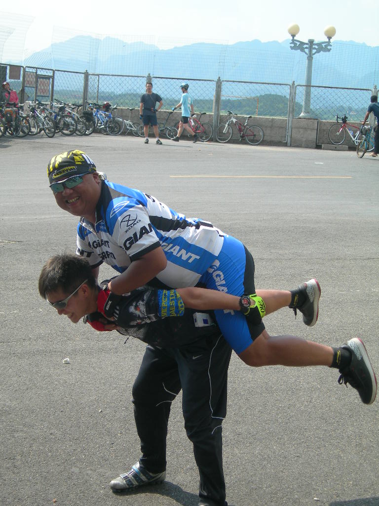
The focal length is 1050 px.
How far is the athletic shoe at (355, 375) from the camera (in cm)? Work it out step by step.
Opposite edges: (347, 341), (370, 404)
True span parallel to the image plane ≈ 28.1 cm
Apparent span = √((370 - 347)² + (404 - 341)²) = 67 px
Depth = focal length · true span / apparent span = 1050 · 28.1 / 67 = 440.4 cm
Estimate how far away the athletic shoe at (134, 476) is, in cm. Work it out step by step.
Opposite edges: (109, 485), (165, 471)
True span parallel to the image plane ≈ 24.1 cm
Apparent span = √((165 - 109)² + (485 - 471)²) = 58 px
Depth = focal length · true span / apparent span = 1050 · 24.1 / 58 = 436.3 cm
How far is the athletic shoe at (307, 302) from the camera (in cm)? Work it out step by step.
Opposite edges: (310, 279), (310, 326)
True span parallel to the image plane ≈ 21.4 cm
Apparent span = 326 - 279 = 47 px
Depth = focal length · true span / apparent span = 1050 · 21.4 / 47 = 478.1 cm
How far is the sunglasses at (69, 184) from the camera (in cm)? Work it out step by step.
Opposite edges: (50, 188), (85, 174)
True span parallel to the image plane ≈ 13.9 cm
Apparent span = √((85 - 50)² + (188 - 174)²) = 38 px
Depth = focal length · true span / apparent span = 1050 · 13.9 / 38 = 384.1 cm
